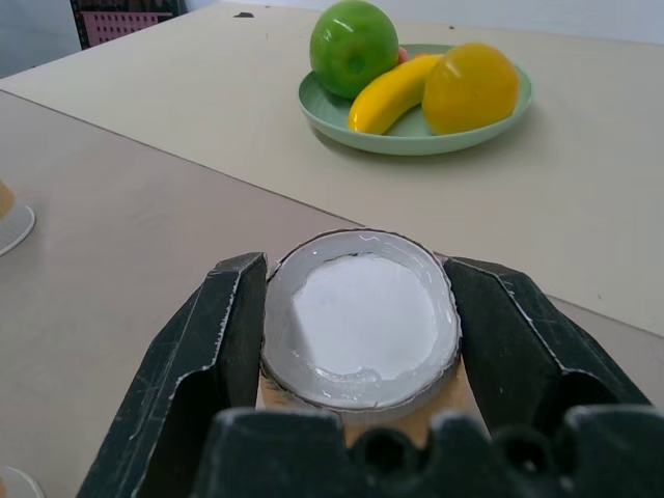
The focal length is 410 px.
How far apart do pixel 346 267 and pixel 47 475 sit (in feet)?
0.48

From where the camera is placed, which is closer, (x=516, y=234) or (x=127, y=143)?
(x=516, y=234)

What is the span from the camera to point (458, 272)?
9.5cm

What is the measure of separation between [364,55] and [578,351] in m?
0.33

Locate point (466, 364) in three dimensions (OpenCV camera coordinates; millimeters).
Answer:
(31, 26, 92)

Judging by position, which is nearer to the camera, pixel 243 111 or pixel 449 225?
pixel 449 225

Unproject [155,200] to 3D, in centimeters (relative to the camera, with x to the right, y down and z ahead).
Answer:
(-12.3, -3.4, 29.5)

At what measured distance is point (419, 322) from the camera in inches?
3.61

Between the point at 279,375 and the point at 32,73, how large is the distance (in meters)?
0.67

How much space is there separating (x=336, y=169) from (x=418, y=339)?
227 mm

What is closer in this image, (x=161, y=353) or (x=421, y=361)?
(x=161, y=353)

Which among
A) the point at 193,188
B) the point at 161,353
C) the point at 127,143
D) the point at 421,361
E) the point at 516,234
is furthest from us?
the point at 127,143

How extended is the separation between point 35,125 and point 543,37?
582 mm

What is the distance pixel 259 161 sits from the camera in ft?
1.05

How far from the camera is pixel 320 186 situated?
28.8cm

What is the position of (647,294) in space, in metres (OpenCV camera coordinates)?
(0.155, 0.022, 0.195)

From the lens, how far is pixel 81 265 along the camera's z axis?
24.8 cm

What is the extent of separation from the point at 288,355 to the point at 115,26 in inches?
43.15

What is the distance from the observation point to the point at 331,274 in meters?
0.10

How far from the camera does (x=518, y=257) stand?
220 millimetres

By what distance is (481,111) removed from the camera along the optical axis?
28.5 cm

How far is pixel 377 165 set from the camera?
0.30m

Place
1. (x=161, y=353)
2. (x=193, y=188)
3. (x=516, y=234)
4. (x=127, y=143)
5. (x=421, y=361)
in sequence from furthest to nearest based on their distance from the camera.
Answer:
(x=127, y=143) → (x=193, y=188) → (x=516, y=234) → (x=421, y=361) → (x=161, y=353)
